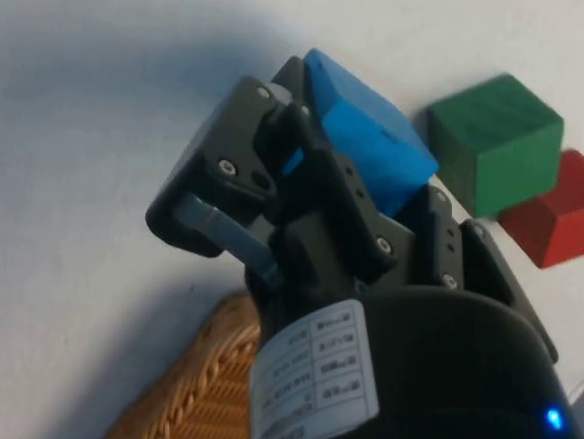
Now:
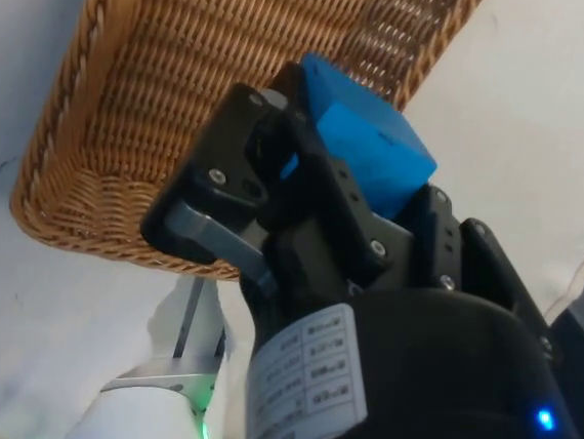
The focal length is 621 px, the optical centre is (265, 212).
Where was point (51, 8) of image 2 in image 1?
[72, 420]
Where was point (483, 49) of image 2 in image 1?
hidden
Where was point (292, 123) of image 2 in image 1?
moved
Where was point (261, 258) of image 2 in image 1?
moved
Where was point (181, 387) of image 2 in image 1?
out of view
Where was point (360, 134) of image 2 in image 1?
moved
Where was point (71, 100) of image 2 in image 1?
out of view
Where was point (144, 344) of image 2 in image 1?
out of view
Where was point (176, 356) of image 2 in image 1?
out of view
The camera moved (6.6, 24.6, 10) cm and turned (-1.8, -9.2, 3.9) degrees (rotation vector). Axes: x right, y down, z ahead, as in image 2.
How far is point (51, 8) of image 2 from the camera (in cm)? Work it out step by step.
Same point in image 1: (72, 420)
Lens distortion: small
With the camera's turn undone = (72, 420) rotated by (1.8, 9.2, -3.9) degrees = (191, 401)
Disparity in y = 401 − 8 = 393 px
Pixels from centre = 401 − 212 = 189 px
Depth = (focal length × move down − pixels from centre × move ahead) ÷ disparity = (621 × 24.6 − 189 × 10) ÷ 393 = (15276.6 − 1890) ÷ 393 = 13386.6 ÷ 393 = 34.1 cm
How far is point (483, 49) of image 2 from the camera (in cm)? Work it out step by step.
Same point in image 1: hidden, so can't triangulate
Depth by eye ≈ 43.5 cm
